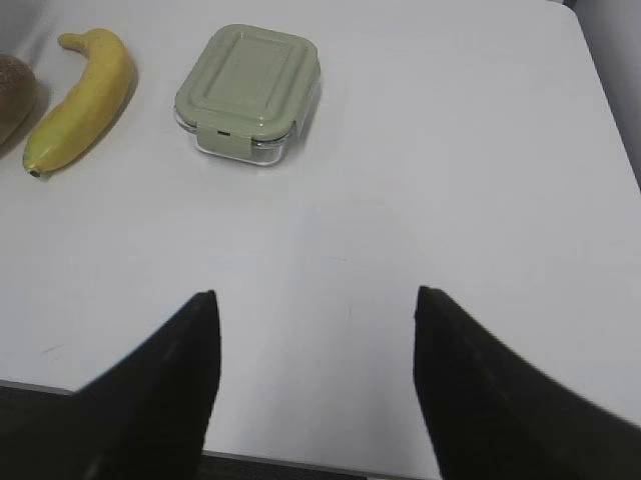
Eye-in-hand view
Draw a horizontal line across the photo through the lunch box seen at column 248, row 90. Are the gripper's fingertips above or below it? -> Below.
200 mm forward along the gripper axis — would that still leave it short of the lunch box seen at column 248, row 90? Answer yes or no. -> Yes.
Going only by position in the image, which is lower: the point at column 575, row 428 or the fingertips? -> The point at column 575, row 428.
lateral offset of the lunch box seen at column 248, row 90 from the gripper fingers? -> 2.1 in left.
